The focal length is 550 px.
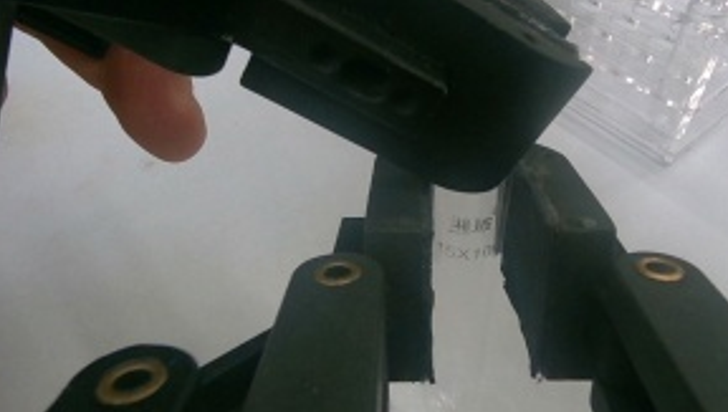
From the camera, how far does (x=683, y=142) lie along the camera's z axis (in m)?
0.244

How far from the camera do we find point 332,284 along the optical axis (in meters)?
0.071

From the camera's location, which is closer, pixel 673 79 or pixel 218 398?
pixel 218 398

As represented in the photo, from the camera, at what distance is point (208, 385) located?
0.211 feet

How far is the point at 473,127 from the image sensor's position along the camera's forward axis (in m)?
0.072

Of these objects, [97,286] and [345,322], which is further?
[97,286]

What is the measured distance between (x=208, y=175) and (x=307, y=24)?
0.199 metres

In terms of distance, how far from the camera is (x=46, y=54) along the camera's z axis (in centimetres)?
33.1

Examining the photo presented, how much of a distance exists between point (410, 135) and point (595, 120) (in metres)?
0.230

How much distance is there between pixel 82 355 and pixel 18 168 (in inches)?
4.42

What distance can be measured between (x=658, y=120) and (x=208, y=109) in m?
0.222

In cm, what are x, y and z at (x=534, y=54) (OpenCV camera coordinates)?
(2.2, -2.0, 6.9)

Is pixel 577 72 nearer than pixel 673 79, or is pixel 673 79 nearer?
pixel 577 72

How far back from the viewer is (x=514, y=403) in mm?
178

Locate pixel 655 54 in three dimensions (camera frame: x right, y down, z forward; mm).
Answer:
(129, -67, 228)

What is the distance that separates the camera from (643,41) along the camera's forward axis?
0.231 metres

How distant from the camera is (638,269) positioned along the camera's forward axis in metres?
0.069
